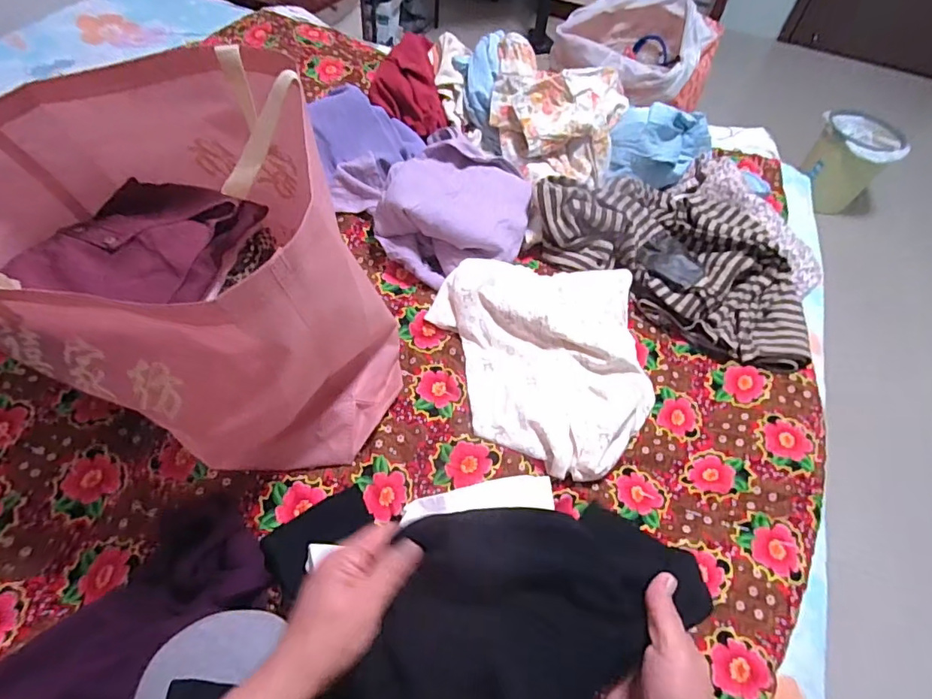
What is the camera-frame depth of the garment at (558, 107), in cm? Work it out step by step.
Opposite edges: (525, 38), (526, 177)
Actual size across the view ~ 24.1 cm
Size in the image = sqrt((526 - 525)**2 + (177 - 38)**2) = 139 px
Focal length ~ 510 px
Distance = focal length * actual size / size in the image = 510 * 24.1 / 139 = 88.4 cm
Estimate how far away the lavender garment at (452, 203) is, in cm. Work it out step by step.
Opposite edges: (373, 213), (527, 212)
Actual size across the view ~ 24.5 cm
Size in the image = sqrt((527 - 373)**2 + (213 - 212)**2) = 154 px
Distance = focal length * actual size / size in the image = 510 * 24.5 / 154 = 81.1 cm
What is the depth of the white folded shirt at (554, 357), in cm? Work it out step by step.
Opposite edges: (425, 318), (628, 318)
Actual size across the view ~ 28.3 cm
Size in the image = 628 - 425 = 203 px
Distance = focal length * actual size / size in the image = 510 * 28.3 / 203 = 71.1 cm
